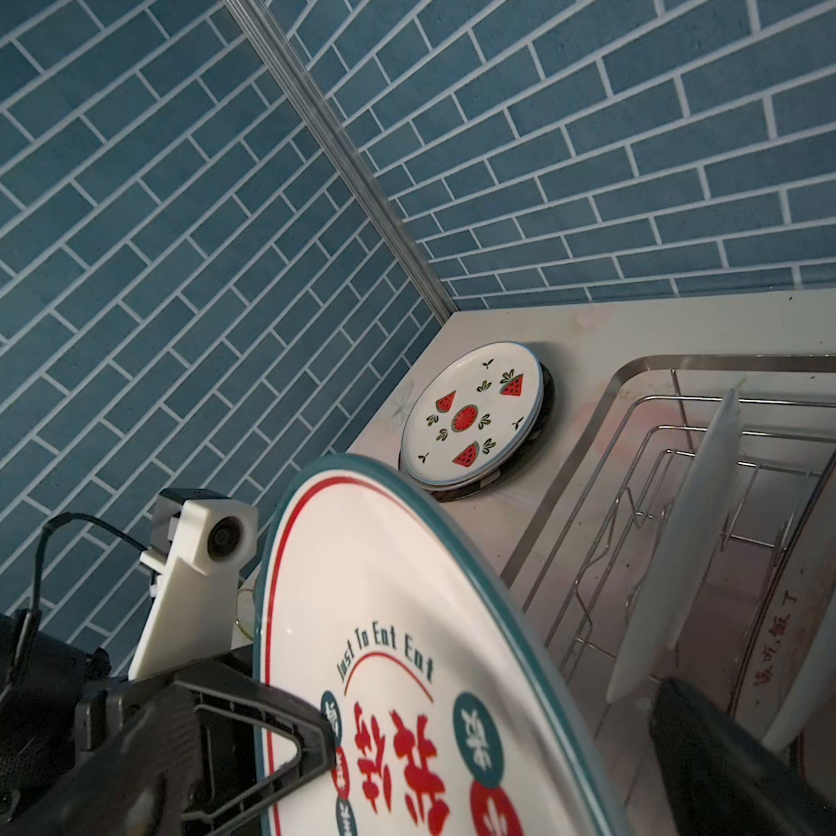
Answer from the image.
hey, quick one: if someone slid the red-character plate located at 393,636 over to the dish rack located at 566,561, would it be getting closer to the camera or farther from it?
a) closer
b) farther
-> b
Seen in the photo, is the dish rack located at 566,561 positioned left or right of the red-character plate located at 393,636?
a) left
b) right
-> b
